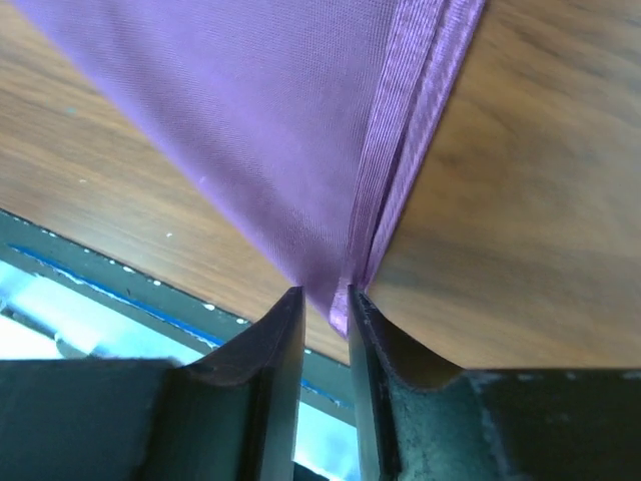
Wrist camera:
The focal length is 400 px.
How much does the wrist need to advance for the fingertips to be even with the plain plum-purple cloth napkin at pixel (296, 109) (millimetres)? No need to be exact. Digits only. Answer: 8
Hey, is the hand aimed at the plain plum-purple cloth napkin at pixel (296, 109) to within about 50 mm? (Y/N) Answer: N
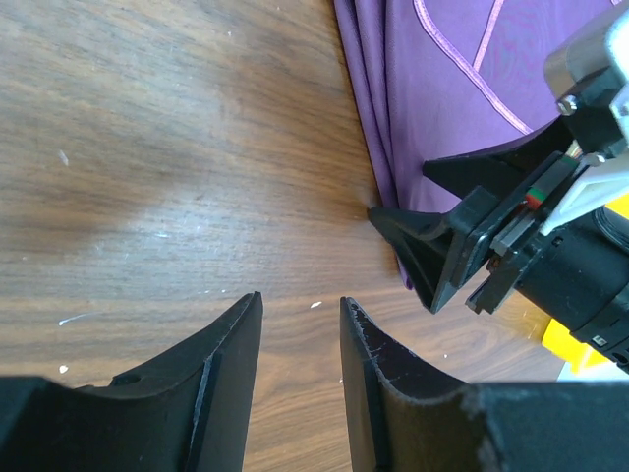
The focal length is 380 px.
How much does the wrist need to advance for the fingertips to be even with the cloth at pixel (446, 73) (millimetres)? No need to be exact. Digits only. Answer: 184
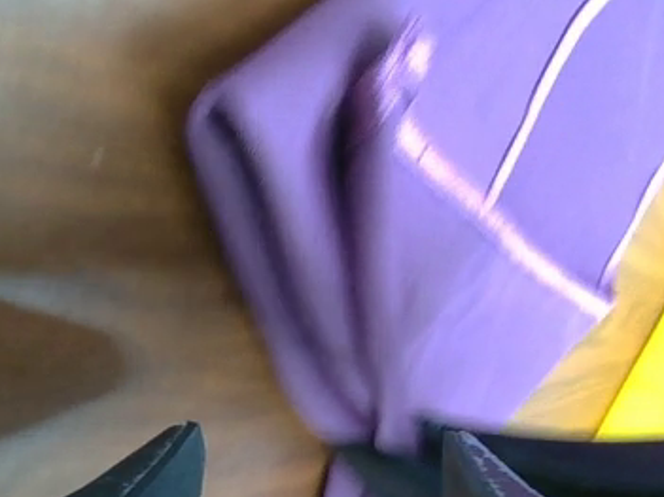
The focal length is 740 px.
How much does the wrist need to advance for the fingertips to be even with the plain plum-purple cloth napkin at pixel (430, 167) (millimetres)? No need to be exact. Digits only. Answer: 91
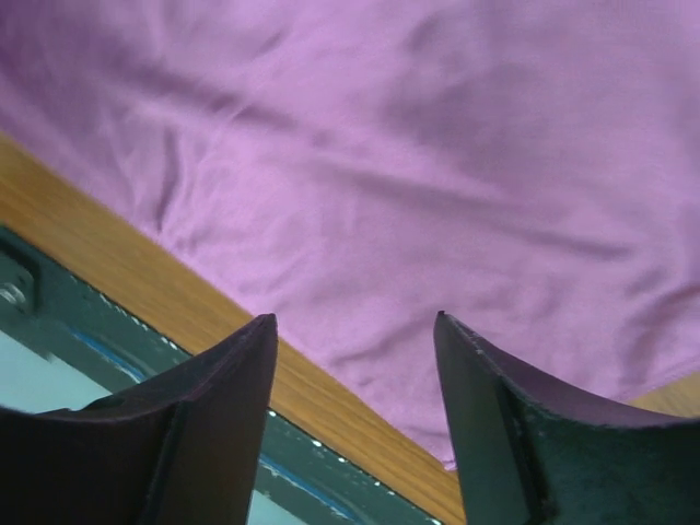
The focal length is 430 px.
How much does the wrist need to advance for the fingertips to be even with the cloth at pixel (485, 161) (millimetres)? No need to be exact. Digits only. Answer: 74
